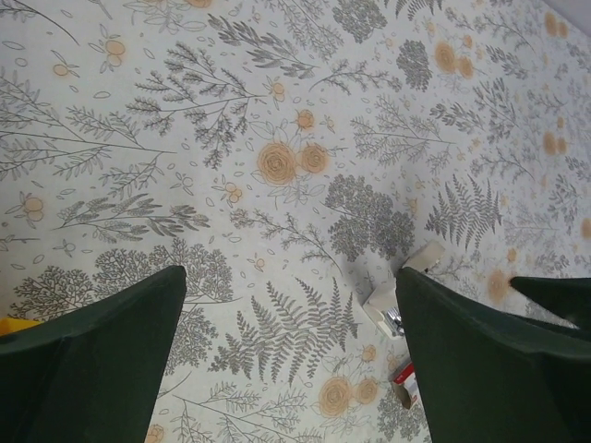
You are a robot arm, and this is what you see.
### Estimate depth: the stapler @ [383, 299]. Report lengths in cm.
34.8 cm.

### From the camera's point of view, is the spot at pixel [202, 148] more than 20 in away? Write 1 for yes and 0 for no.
0

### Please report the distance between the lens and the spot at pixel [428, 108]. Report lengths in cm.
43.7 cm.

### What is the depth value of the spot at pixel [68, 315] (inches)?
3.6 in.

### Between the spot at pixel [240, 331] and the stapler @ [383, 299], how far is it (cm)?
13.9 cm.

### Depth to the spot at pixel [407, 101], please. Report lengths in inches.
16.6 in.

